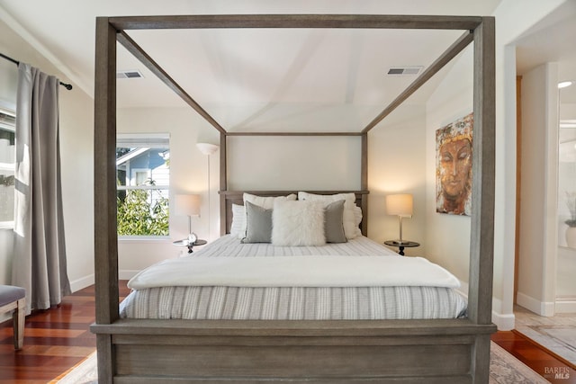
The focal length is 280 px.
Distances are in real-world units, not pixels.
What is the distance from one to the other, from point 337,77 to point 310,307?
8.60 feet

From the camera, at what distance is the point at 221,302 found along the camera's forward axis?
1308 mm

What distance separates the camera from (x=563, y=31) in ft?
6.92

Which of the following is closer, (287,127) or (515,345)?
(515,345)

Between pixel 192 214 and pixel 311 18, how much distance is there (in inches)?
104

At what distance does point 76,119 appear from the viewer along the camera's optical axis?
3.29m

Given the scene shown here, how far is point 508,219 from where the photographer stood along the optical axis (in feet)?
7.49

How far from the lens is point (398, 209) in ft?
10.6

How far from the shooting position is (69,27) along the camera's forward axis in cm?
258

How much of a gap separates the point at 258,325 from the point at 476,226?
3.36 ft

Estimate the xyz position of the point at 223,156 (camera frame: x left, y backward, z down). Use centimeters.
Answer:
(80, -348, -44)

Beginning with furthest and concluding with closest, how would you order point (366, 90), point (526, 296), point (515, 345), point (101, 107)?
point (366, 90) → point (526, 296) → point (515, 345) → point (101, 107)

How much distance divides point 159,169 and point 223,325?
10.3 ft

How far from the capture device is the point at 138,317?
1290 mm

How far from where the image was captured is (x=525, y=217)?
8.76 feet

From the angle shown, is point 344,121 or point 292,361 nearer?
point 292,361

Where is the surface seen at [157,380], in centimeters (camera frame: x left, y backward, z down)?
(56, -121, 82)

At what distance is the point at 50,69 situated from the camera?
2.92m

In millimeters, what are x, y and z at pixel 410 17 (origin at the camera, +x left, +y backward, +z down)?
(-510, -1162, -725)

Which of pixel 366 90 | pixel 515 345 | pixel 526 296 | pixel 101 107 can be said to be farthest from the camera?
pixel 366 90

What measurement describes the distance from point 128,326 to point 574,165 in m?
3.77

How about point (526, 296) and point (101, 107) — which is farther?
point (526, 296)

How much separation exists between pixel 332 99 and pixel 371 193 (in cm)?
130
